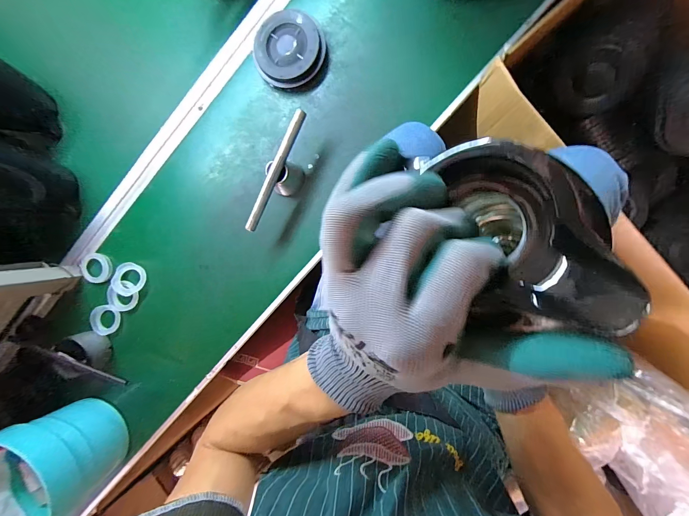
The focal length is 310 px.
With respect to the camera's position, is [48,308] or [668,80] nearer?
[668,80]

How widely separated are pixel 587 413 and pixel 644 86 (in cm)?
52.9

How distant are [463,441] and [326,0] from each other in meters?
0.67

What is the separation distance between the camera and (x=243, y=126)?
0.55 metres

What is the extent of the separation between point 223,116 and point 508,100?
0.48 meters

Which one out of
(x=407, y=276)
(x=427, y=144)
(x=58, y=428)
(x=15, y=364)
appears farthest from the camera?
(x=15, y=364)

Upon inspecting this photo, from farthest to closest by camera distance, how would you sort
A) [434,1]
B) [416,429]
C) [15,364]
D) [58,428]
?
[15,364], [58,428], [434,1], [416,429]

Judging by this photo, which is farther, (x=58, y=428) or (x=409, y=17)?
(x=58, y=428)

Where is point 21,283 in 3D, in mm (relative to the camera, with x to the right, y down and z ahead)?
(-587, 46, 559)

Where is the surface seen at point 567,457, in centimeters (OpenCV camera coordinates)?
(21.3, 19.1, 29.5)

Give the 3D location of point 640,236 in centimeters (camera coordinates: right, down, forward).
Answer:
(42.4, -3.1, 44.1)

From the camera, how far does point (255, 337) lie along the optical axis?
601 millimetres

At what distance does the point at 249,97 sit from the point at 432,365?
564mm

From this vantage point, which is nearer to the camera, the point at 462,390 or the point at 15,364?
the point at 462,390

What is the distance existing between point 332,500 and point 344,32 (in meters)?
0.63

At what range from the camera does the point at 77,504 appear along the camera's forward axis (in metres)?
0.58

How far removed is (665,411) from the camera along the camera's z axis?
440 millimetres

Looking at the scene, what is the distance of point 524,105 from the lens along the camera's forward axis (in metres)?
0.45

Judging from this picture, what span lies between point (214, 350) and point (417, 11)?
814 millimetres

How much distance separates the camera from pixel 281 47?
50.4 centimetres

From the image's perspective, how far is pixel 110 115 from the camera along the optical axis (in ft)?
2.41

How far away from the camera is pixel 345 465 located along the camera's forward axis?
0.26m

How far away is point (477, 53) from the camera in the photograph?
20.06 inches
